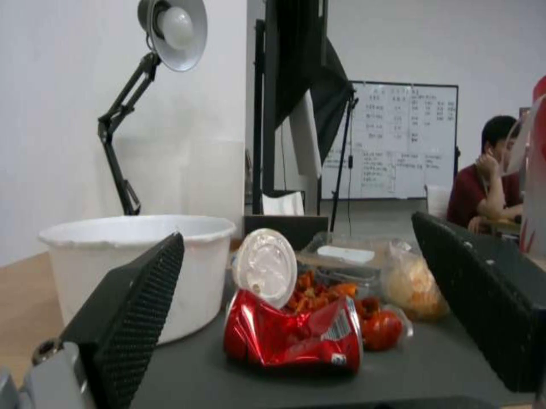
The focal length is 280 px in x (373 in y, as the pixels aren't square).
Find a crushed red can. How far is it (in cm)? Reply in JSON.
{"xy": [266, 337], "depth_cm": 27.2}
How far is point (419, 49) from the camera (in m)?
2.77
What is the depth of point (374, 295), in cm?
40.5
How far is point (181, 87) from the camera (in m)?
0.77
